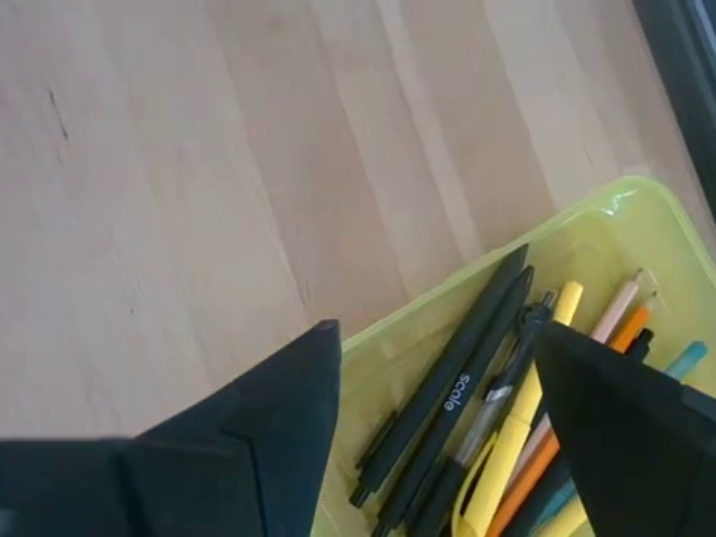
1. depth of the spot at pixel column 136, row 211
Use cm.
I'd say 20.3 cm.
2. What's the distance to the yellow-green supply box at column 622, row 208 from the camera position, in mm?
About 249 mm from the camera.
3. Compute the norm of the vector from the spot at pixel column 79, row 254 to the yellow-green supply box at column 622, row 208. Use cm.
Best guess: 25.8 cm.
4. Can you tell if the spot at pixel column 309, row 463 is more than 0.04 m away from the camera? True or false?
True.
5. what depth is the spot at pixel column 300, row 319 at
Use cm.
Roughly 21.1 cm from the viewpoint.
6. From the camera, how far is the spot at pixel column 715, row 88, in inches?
10.1 in, roughly.
